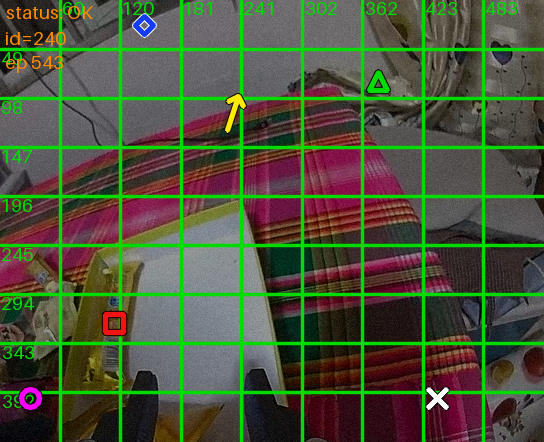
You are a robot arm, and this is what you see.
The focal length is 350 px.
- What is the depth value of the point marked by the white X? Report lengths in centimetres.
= 17.4
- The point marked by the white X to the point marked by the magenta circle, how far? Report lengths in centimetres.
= 29.9
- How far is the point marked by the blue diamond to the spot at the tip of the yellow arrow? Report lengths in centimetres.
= 26.5
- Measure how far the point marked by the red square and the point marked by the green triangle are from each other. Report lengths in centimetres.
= 68.4
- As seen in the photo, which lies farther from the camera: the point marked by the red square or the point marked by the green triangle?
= point marked by the green triangle
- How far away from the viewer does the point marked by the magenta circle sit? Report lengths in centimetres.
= 20.5
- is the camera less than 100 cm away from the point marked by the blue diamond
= yes
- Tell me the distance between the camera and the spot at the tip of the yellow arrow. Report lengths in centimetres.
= 76.5
